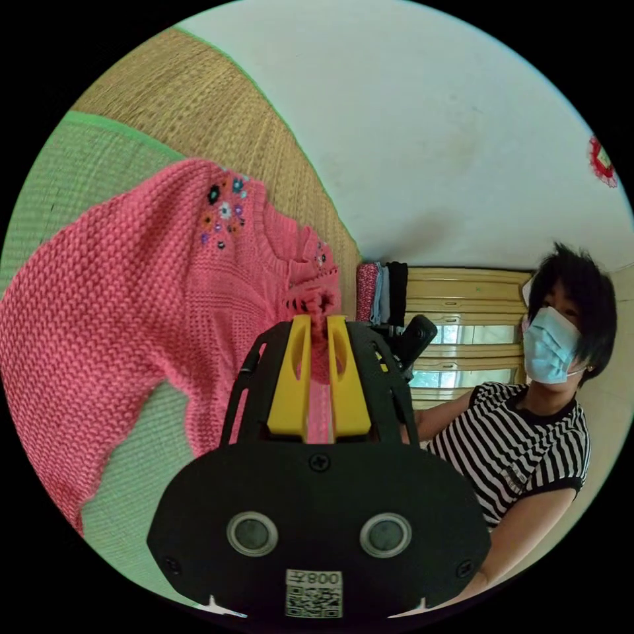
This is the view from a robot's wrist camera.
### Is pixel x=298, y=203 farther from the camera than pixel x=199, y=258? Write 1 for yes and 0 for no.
1

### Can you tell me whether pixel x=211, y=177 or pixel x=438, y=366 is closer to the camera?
Pixel x=211, y=177

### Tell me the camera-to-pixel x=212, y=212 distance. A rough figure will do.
19 cm

